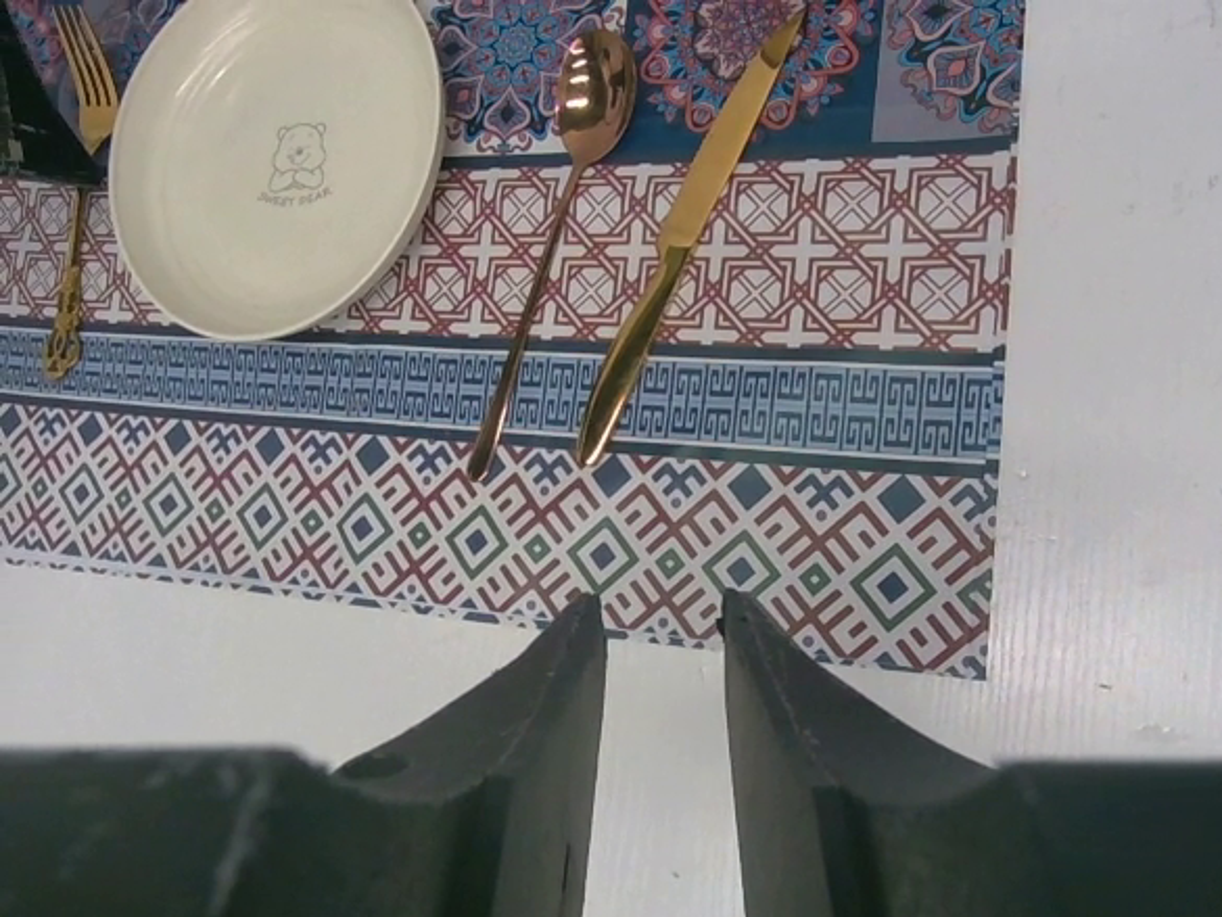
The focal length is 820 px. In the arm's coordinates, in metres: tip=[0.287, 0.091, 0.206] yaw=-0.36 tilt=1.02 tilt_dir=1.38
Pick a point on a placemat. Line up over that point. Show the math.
Placemat: at (836, 502)
Where the gripper would land: (797, 606)
Gap right in the picture: about 0.017 m
Gap up in the picture: about 0.043 m
Picture right, in the arm's axes = (cos(yaw), sin(yaw)) = (cos(-0.36), sin(-0.36)) = (0.936, -0.352)
Picture up, in the arm's axes = (-sin(yaw), cos(yaw)) = (0.352, 0.936)
Move = gap right * picture right + gap up * picture up = 0.017 * (0.936, -0.352) + 0.043 * (0.352, 0.936) = (0.031, 0.034) m
Target = tip + move = (0.287, 0.091) + (0.031, 0.034) = (0.318, 0.125) m
Distance to move = sqrt(0.031^2 + 0.034^2) = 0.046 m
Lined up before the move (within 0.02 m)? 0.046 >= 0.02, so no
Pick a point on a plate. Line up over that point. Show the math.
Plate: at (272, 168)
Where the gripper would land: (797, 606)
Gap right in the picture: about -0.267 m
Gap up in the picture: about 0.230 m
Picture right, in the arm's axes = (cos(yaw), sin(yaw)) = (cos(-0.36), sin(-0.36)) = (0.936, -0.352)
Picture up, in the arm's axes = (-sin(yaw), cos(yaw)) = (0.352, 0.936)
Move = gap right * picture right + gap up * picture up = -0.267 * (0.936, -0.352) + 0.230 * (0.352, 0.936) = (-0.169, 0.309) m
Target = tip + move = (0.287, 0.091) + (-0.169, 0.309) = (0.118, 0.400) m
Distance to move = sqrt((-0.169)^2 + 0.309^2) = 0.352 m
Lined up before the move (within 0.02 m)? 0.352 >= 0.02, so no
